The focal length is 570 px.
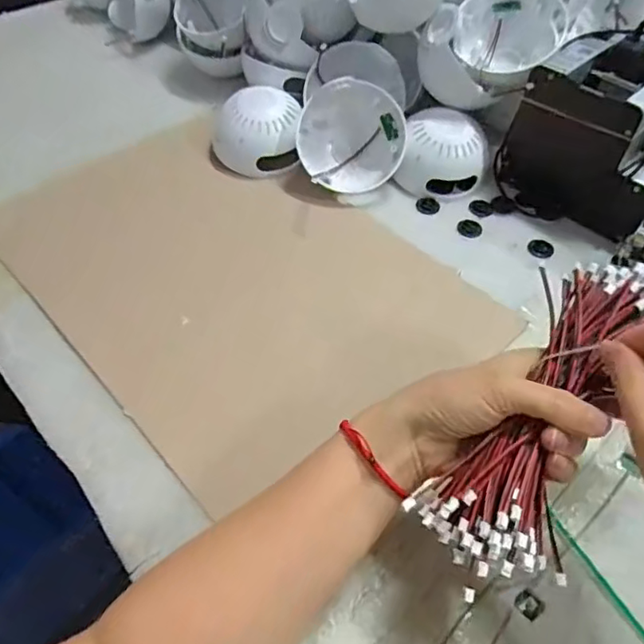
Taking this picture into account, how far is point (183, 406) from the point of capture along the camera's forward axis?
0.472m

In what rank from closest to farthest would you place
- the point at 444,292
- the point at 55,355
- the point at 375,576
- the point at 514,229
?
1. the point at 375,576
2. the point at 55,355
3. the point at 444,292
4. the point at 514,229

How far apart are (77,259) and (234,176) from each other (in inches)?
7.85

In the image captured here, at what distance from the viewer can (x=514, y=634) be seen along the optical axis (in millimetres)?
376

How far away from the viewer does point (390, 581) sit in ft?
1.272

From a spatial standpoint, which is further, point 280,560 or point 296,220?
point 296,220

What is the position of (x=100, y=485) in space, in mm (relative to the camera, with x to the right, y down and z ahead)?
(-166, 122, 426)

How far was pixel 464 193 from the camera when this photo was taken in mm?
630

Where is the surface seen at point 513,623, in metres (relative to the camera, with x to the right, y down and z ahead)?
(0.127, 0.200, 0.379)

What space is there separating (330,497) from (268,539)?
0.044 m

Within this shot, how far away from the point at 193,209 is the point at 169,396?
22.2cm

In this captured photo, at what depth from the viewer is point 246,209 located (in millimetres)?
611

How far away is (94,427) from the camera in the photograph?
459 mm

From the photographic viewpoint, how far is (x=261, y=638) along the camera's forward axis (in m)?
0.323

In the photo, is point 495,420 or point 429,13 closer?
point 495,420

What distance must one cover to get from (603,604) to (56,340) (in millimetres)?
467

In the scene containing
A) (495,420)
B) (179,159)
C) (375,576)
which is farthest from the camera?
(179,159)

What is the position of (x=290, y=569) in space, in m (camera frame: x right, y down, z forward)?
(-0.018, 0.142, 0.328)

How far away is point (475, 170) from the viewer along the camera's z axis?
61.8cm

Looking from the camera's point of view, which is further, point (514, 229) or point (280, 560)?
point (514, 229)

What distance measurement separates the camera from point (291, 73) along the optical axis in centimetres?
65.4

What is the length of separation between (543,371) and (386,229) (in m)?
0.295

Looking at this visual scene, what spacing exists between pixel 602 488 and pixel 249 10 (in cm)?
58.3
